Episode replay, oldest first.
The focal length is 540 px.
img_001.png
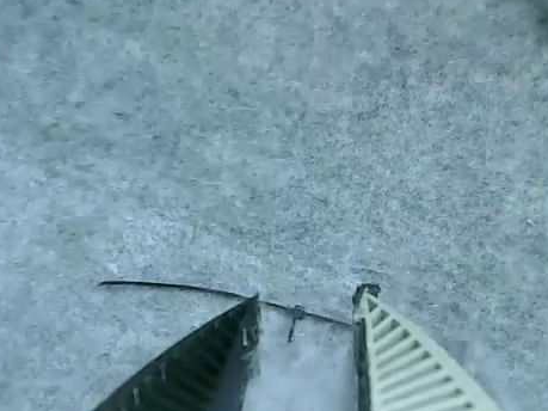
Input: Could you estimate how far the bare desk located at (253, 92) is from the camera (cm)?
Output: Approximately 20 cm.
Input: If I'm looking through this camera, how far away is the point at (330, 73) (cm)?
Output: Approximately 19 cm.
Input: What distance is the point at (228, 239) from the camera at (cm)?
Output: Approximately 20 cm.
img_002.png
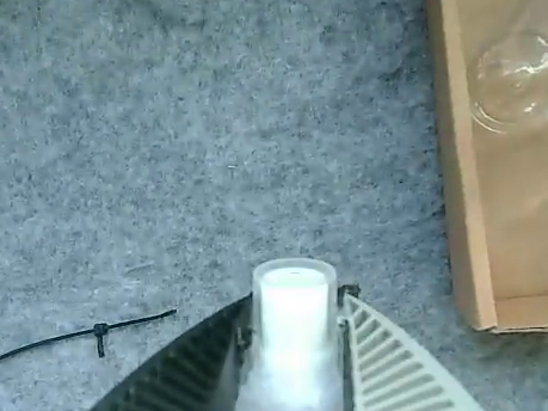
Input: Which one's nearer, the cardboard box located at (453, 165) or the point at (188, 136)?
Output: The cardboard box located at (453, 165).
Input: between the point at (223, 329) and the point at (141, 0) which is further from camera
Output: The point at (141, 0).
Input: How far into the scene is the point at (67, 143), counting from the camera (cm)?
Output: Approximately 23 cm.
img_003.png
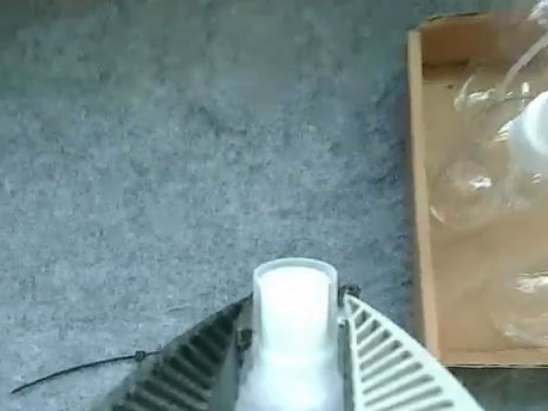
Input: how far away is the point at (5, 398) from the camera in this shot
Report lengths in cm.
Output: Approximately 30 cm.
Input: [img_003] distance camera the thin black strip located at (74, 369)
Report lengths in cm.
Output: Approximately 29 cm.
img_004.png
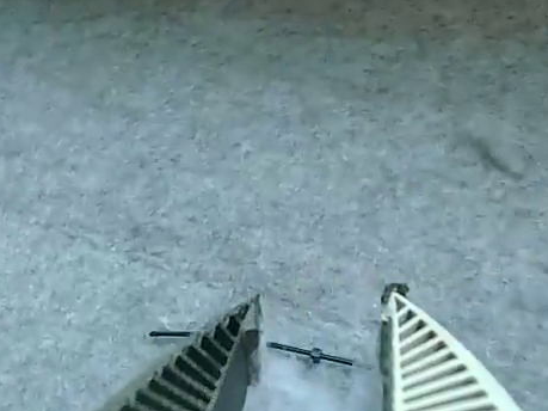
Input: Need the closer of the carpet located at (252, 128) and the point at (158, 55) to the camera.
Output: The carpet located at (252, 128).
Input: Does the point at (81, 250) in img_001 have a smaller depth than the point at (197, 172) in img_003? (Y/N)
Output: Y.
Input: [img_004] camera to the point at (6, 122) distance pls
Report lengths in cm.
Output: Approximately 34 cm.
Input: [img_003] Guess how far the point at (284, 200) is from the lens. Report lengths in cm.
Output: Approximately 29 cm.
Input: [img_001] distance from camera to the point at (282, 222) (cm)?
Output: Approximately 20 cm.
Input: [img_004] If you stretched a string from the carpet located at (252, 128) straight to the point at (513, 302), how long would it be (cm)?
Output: Approximately 16 cm.
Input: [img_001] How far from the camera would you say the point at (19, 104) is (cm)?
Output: Approximately 20 cm.
